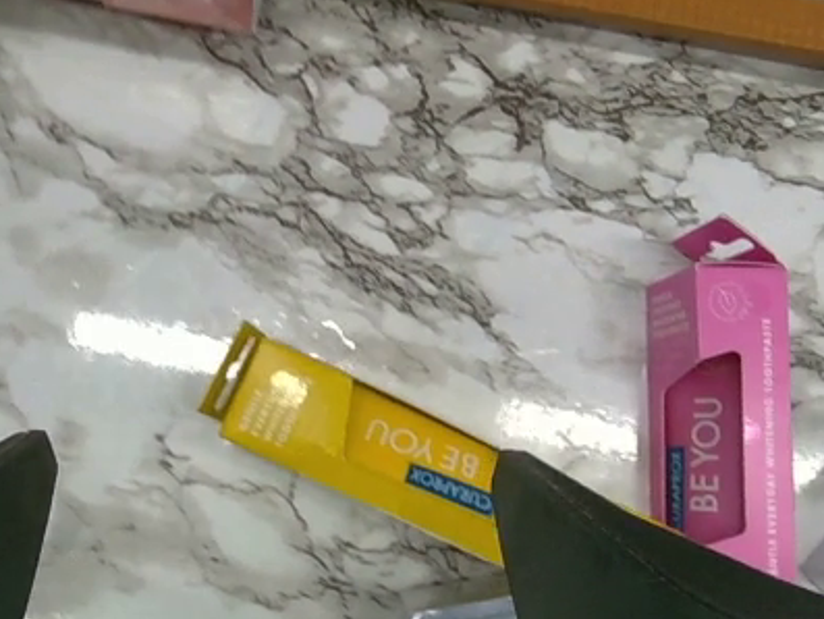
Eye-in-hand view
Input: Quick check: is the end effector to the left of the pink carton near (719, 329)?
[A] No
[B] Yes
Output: B
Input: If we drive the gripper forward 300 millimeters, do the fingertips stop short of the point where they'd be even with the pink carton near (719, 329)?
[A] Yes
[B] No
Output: B
